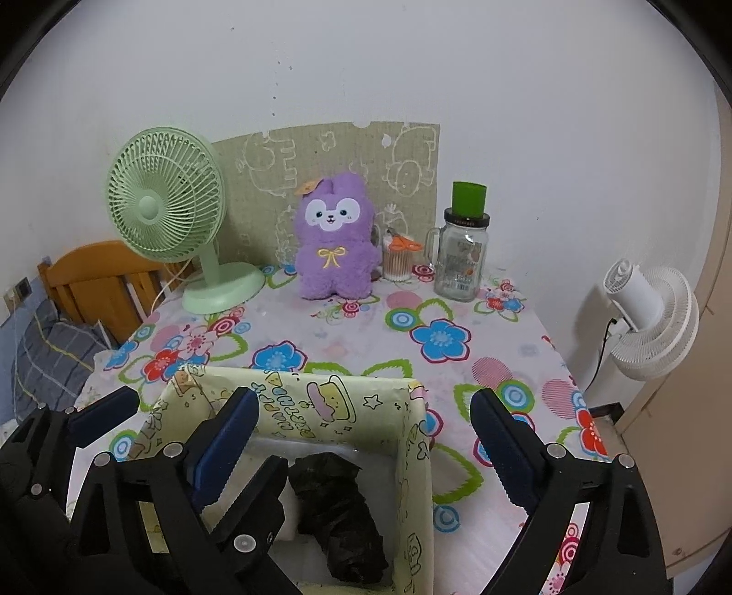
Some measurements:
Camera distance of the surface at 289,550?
15.4 cm

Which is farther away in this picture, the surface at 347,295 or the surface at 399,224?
The surface at 399,224

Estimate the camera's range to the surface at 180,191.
28.8 cm

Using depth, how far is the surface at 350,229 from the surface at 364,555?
41.4 cm

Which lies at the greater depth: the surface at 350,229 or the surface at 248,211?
The surface at 248,211

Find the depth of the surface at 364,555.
12.7 cm

